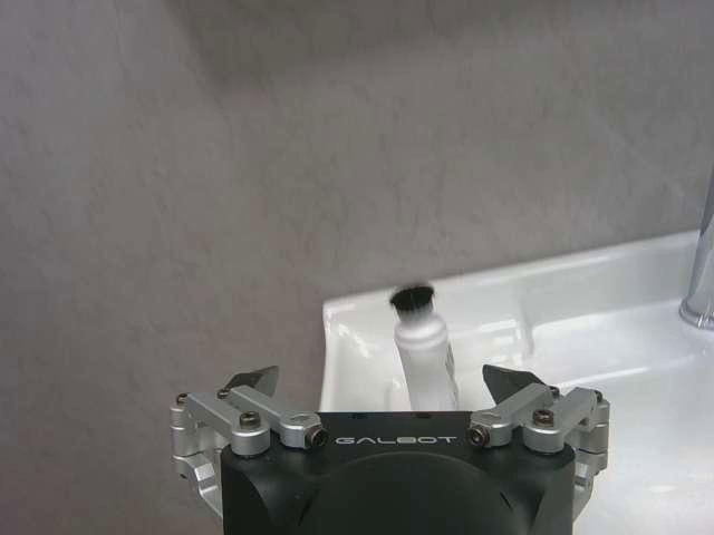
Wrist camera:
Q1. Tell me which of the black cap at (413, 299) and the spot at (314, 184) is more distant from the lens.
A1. the spot at (314, 184)

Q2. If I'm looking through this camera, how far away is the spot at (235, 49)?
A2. 40.6 cm

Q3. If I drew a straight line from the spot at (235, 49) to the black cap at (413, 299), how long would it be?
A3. 28.9 cm

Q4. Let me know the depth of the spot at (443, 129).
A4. 43.3 cm

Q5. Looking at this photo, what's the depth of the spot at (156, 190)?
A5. 46.1 cm

